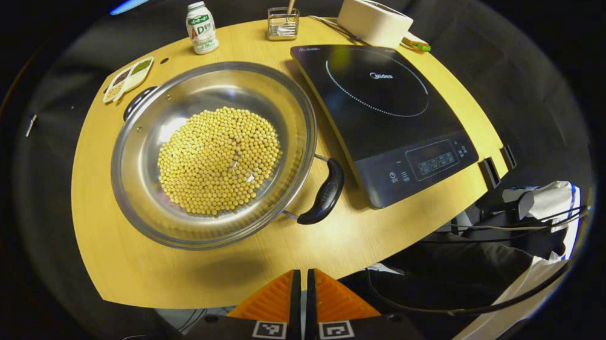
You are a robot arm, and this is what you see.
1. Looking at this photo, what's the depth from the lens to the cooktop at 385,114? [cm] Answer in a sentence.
Relative to the camera, the cooktop at 385,114 sits at a depth of 26.9 centimetres.
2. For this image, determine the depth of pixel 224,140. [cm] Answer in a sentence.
The distance between the camera and pixel 224,140 comes out to 25.7 centimetres.
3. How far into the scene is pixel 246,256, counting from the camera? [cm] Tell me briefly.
The depth of pixel 246,256 is 22.5 centimetres.
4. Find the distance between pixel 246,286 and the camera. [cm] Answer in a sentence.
The distance between the camera and pixel 246,286 comes out to 21.1 centimetres.
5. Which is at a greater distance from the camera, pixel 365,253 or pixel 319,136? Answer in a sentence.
Given pixel 365,253 and pixel 319,136, the farther one from the lens is pixel 319,136.
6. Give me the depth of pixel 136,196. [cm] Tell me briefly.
The depth at pixel 136,196 is 18.2 centimetres.
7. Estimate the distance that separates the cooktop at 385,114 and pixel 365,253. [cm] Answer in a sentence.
The 3D distance between the cooktop at 385,114 and pixel 365,253 comes to 23.7 centimetres.
